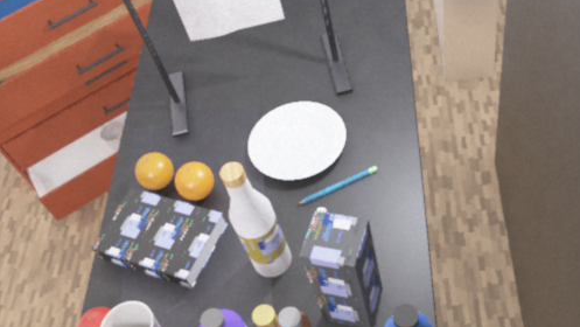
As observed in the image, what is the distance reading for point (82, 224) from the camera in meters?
2.143

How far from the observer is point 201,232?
1.048 meters

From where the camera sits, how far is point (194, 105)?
1.272 meters

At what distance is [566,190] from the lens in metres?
1.048

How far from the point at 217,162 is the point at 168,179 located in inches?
3.57

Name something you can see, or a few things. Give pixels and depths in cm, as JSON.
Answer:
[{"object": "pen", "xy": [339, 186], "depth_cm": 108.0}, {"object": "cylinder", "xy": [265, 318], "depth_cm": 94.2}]

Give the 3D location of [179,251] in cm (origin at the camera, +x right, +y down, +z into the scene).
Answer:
(-17.3, 13.8, 103.5)

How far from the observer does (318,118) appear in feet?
3.852

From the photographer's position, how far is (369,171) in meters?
1.085

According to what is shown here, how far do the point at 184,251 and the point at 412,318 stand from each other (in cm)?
41.7

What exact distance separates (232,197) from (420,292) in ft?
1.006

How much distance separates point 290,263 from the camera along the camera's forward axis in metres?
1.016

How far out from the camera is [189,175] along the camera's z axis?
42.95 inches

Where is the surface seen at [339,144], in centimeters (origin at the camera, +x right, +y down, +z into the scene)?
(8.3, -3.2, 112.0)
